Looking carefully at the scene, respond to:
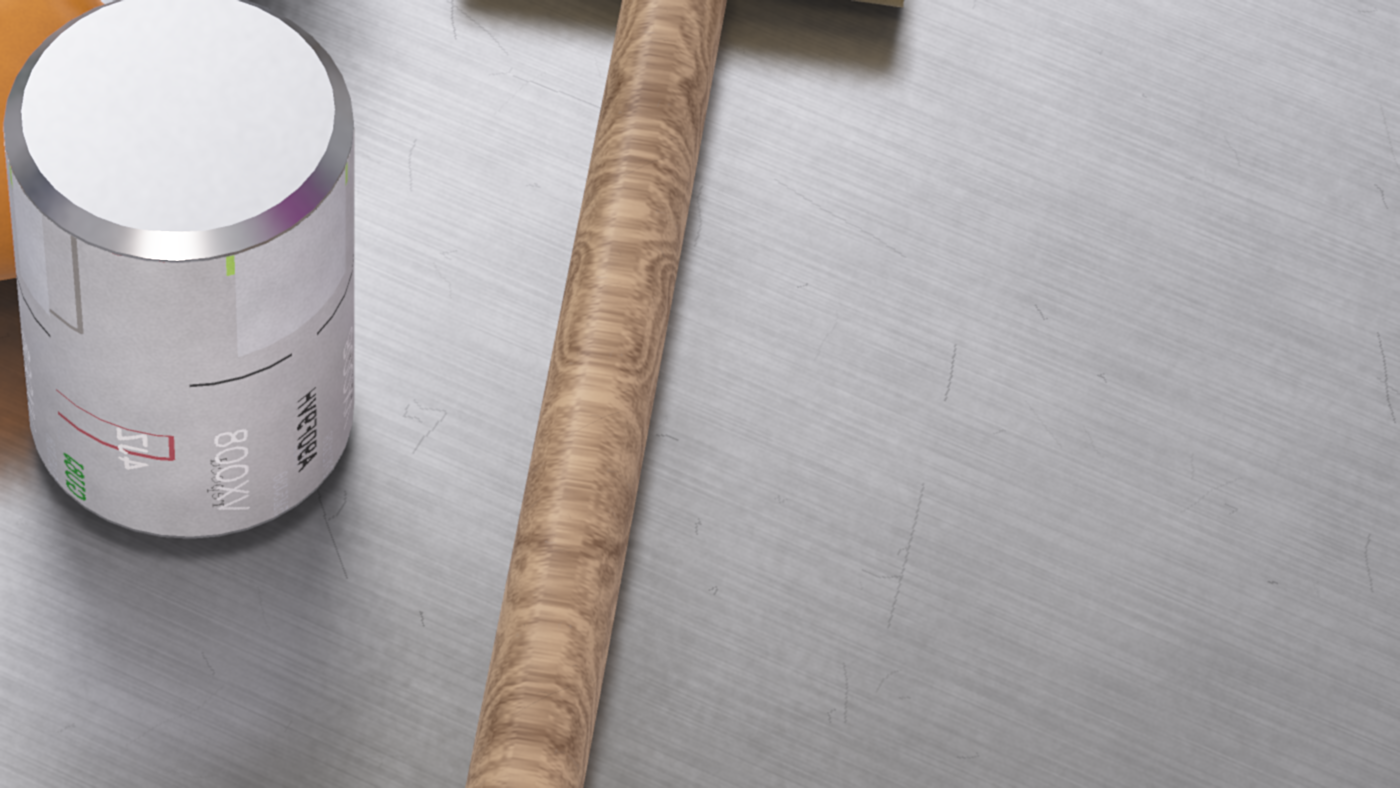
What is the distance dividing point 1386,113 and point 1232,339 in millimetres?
83

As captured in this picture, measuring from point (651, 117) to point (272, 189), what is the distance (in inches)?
5.93

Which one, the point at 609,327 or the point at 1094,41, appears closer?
the point at 609,327

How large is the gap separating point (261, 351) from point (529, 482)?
0.077 m

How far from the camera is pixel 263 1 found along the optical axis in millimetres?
1210

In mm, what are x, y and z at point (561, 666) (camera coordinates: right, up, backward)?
(-30, -59, -1070)

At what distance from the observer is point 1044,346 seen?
1160mm

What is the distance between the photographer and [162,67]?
105.3cm

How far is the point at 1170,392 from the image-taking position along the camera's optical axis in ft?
3.786

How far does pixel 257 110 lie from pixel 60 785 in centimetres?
15.4

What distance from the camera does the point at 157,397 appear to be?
106.6 cm

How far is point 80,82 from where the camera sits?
41.29 inches

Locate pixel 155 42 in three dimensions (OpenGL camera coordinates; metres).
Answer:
(-0.116, 0.075, -1.057)

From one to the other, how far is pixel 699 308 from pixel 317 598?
0.121 metres

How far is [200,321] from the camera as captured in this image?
41.15 inches

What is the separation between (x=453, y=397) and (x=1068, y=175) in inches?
6.42

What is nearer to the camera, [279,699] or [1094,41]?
[279,699]

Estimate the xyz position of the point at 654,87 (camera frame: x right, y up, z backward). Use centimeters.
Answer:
(-1.1, 7.2, -116.7)

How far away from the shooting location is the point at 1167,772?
109.2 cm

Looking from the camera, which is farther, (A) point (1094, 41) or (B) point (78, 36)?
(A) point (1094, 41)

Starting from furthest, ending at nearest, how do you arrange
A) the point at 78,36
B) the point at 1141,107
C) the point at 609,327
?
the point at 1141,107 → the point at 609,327 → the point at 78,36

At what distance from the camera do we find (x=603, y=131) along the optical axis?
1.165 meters

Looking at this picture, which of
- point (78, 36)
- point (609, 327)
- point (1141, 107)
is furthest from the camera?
point (1141, 107)
